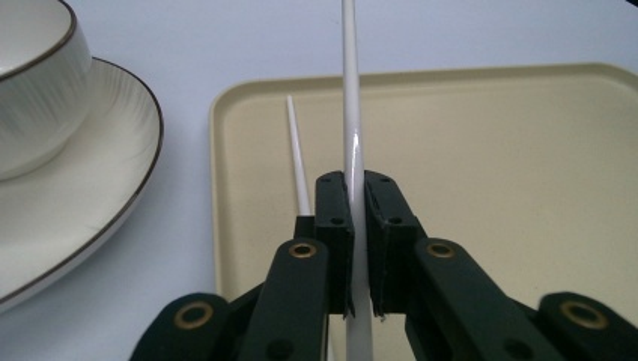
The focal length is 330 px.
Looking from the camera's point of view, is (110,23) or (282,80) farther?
(110,23)

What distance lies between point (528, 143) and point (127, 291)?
26.7 centimetres

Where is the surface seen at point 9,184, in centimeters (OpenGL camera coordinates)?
(-16.1, -0.2, -16.8)

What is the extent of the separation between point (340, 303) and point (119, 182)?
0.150 metres

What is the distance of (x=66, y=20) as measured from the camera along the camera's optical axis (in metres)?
0.163

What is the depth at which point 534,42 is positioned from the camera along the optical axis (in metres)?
0.347

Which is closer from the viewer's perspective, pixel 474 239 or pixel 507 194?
pixel 474 239

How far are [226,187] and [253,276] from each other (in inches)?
2.19

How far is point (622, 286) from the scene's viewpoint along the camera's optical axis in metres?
0.169

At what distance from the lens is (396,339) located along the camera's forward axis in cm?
14.1

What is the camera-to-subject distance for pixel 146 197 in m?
0.180

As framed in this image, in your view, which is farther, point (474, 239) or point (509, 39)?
point (509, 39)

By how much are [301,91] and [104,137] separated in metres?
0.133

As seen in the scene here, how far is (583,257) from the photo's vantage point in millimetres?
178

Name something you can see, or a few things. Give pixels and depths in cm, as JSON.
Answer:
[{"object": "slim white chopstick", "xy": [354, 151], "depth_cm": 10.7}]

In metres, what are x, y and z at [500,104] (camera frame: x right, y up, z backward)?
(0.148, 0.062, -0.265)

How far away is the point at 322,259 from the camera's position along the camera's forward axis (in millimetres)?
67

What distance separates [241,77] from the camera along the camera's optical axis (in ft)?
0.848
